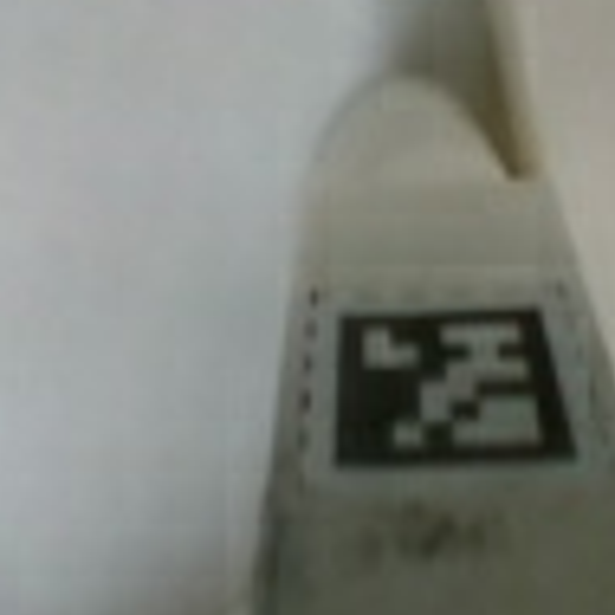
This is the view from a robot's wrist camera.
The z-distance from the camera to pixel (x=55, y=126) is 15.0 centimetres.
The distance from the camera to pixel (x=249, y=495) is 16.1 centimetres.
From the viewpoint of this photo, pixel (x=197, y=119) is 15.0 centimetres away.
